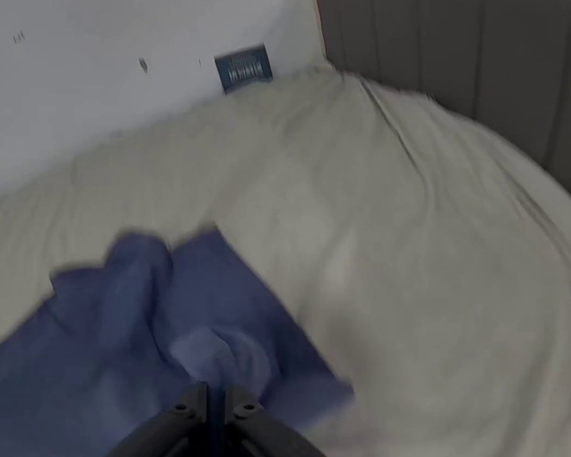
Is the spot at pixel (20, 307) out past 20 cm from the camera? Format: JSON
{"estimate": true}
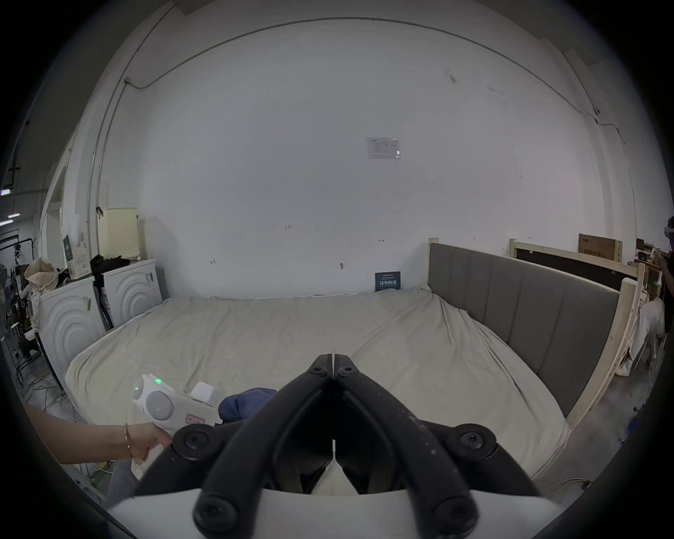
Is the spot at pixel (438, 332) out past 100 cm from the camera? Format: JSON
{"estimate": false}
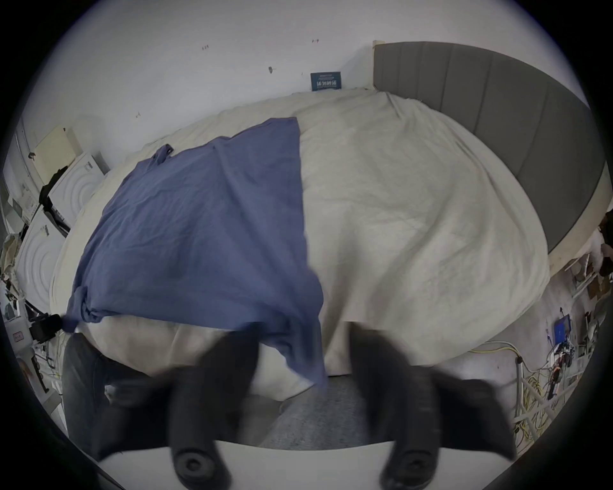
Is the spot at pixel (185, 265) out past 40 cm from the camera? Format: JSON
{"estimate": false}
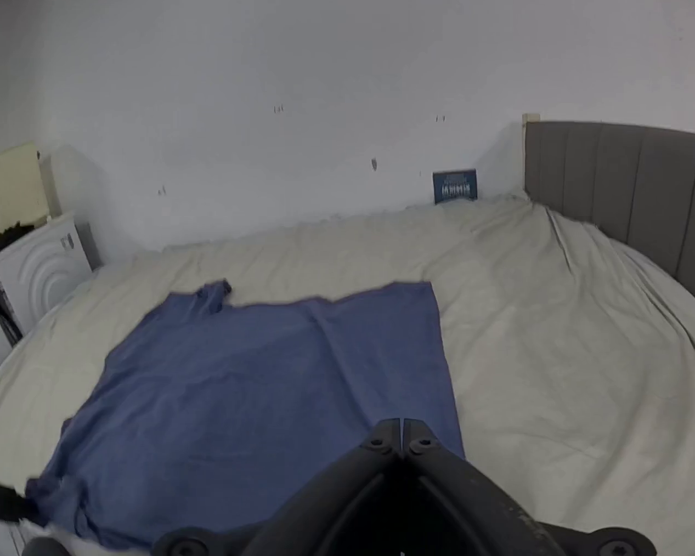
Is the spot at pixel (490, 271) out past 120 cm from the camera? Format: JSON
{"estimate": false}
